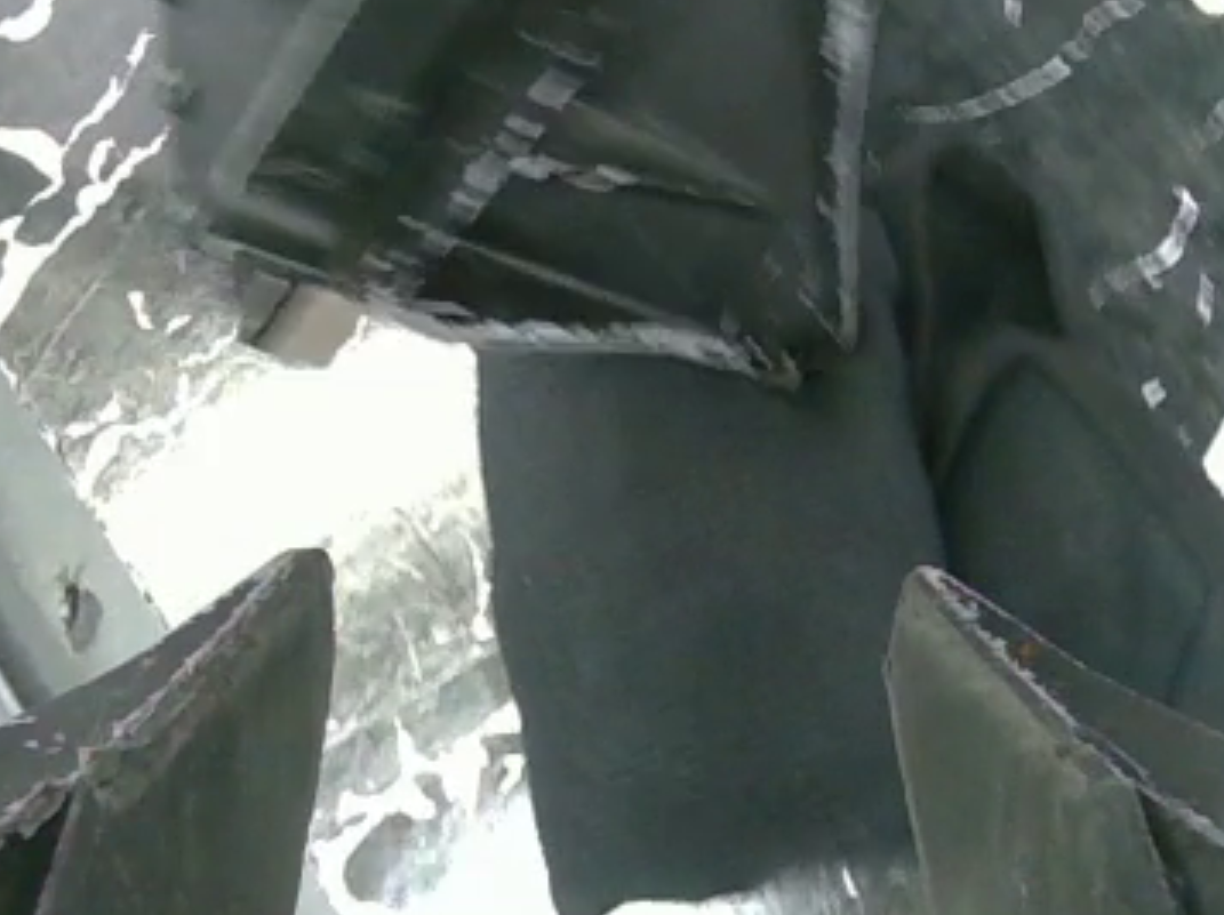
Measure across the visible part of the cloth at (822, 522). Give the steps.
Actual size ≈ 10.5 cm
Edges: (494, 605), (1166, 436)
Size in the image = √((1166 - 494)² + (605 - 436)²) = 693 px
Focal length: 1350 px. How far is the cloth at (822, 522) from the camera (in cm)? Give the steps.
Depth = focal length × actual size / size in the image = 1350 × 10.5 / 693 = 20.5 cm
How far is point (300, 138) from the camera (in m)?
0.108
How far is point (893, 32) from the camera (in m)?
0.212
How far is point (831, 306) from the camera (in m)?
0.177
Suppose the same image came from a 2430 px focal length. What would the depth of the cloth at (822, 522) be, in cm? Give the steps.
Depth = focal length × actual size / size in the image = 2430 × 10.5 / 693 = 36.8 cm
